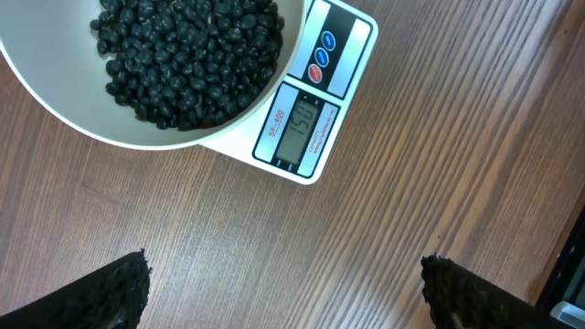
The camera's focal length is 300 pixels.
How far does the scale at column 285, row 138 sit to either side of the jaws in meters?
Answer:
Left by 0.006 meters.
How far ahead of the fingertips, along the gripper's axis, is the bowl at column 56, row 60 in meters?
Answer:
0.121 meters.
In the left-right direction, how far is the bowl from the fingers in meters?
Answer:
Left by 0.146 meters.
After going 0.077 meters forward, am I still short of the scale?
Answer:
Yes.
